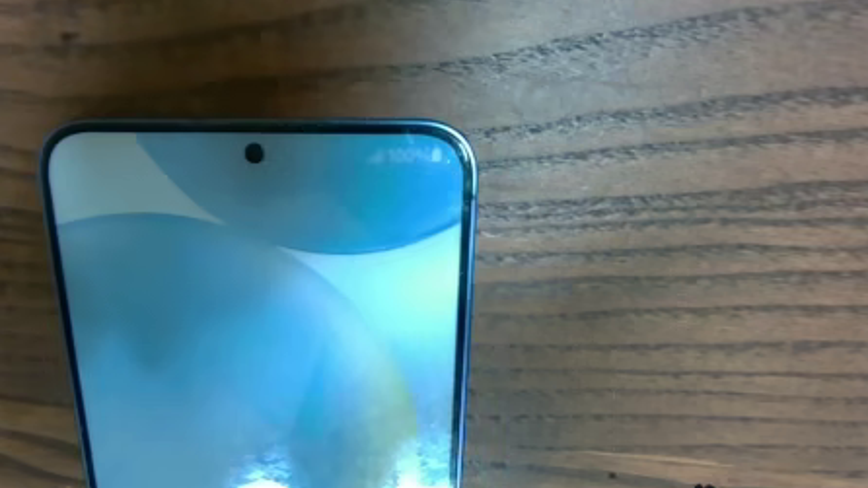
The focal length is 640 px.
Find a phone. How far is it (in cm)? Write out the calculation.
Pixel: (261, 240)
Opposite edges: (74, 388), (464, 388)
Span in pixels = 464 - 74 = 390 px
True span: about 7.4 cm
Distance = focal length * true span / span in pixels = 640 * 7.4 / 390 = 12.1 cm
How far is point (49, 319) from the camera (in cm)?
12.5
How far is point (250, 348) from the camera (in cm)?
11.8
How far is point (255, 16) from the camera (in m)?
0.109
